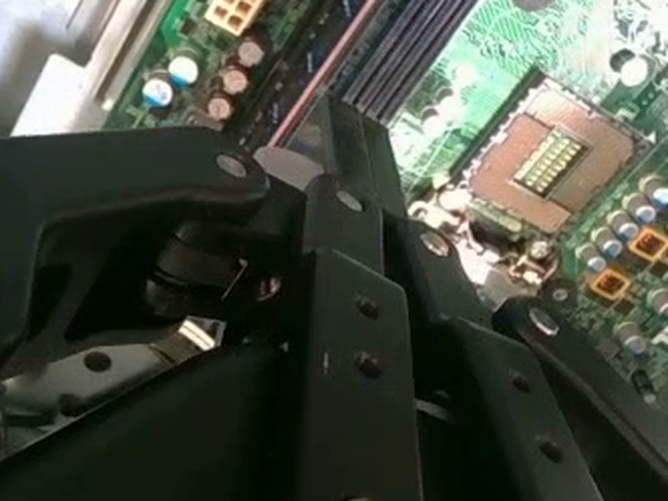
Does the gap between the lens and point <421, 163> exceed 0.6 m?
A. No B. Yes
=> A
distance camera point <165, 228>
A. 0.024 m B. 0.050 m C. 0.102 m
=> C
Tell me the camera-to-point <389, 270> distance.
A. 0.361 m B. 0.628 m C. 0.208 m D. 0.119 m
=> D
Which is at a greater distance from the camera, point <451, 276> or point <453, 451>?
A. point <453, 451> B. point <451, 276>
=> B
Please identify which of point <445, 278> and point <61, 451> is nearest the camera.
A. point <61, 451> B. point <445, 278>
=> A
